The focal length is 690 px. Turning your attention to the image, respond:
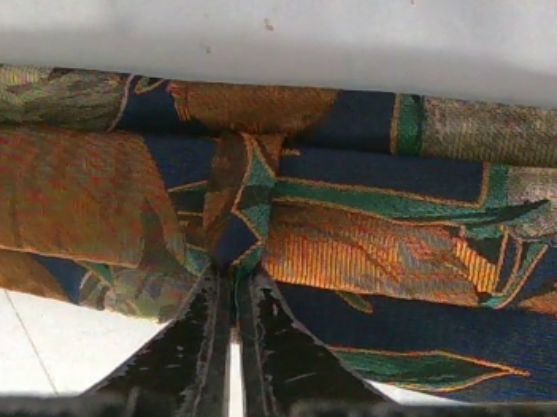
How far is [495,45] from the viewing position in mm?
132

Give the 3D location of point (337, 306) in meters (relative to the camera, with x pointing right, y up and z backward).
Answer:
(0.012, -0.021, -0.149)

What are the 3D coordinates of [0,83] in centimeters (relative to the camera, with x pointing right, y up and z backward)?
(-6.2, 2.8, -14.8)

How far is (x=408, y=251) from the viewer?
0.138 meters

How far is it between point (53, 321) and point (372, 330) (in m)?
0.086

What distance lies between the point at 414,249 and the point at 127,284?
6.4 cm

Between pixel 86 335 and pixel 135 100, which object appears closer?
pixel 135 100

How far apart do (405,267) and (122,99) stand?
68 millimetres

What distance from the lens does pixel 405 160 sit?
0.443 ft

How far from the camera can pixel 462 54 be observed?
0.134 meters

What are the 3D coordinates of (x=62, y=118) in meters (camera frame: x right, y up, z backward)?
(-0.048, 0.020, -0.148)

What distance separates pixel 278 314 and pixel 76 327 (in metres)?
0.087

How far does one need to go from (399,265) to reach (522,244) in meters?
0.024

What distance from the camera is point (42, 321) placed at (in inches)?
7.07

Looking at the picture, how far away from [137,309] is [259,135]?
0.172ft

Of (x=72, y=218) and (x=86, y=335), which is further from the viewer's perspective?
(x=86, y=335)

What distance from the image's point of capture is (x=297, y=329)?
4.11 inches

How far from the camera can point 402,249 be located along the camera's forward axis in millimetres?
138

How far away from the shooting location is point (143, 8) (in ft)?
0.462

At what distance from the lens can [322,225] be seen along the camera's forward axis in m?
0.139

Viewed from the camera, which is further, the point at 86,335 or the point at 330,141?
the point at 86,335
